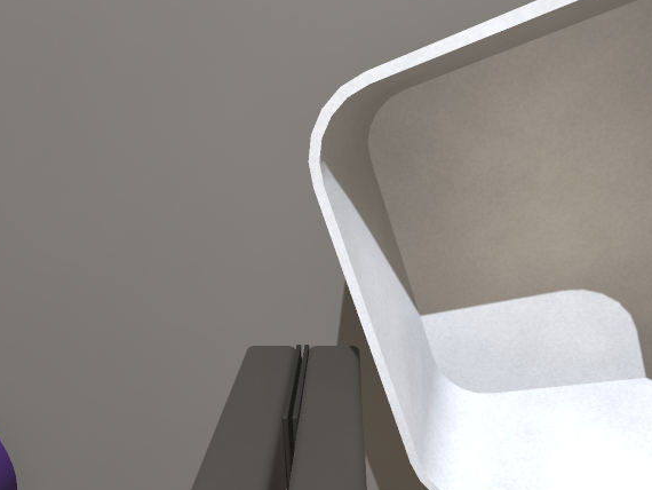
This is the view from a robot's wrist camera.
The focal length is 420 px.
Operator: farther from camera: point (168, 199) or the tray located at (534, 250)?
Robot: point (168, 199)
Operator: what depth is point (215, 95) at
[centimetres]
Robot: ~12.5 cm
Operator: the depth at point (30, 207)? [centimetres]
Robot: ~16.2 cm
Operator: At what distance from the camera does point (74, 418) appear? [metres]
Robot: ~0.195 m
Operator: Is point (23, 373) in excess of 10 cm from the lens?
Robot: yep
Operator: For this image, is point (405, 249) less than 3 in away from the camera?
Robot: nope
